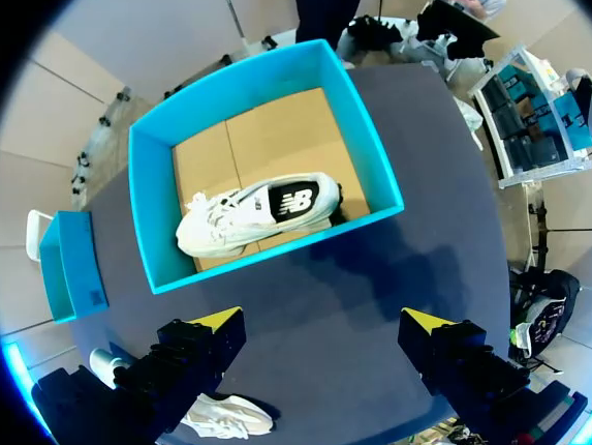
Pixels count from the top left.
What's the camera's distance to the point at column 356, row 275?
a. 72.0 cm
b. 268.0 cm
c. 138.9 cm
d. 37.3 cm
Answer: d. 37.3 cm
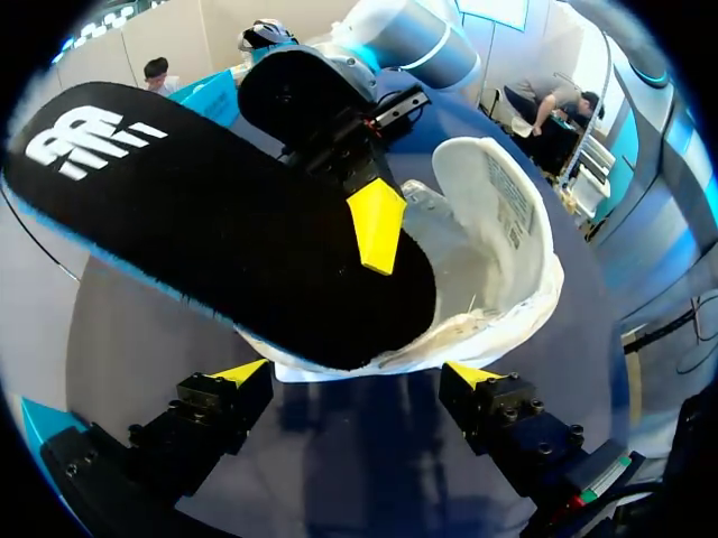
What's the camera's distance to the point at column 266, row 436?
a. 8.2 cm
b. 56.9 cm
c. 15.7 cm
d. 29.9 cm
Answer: c. 15.7 cm
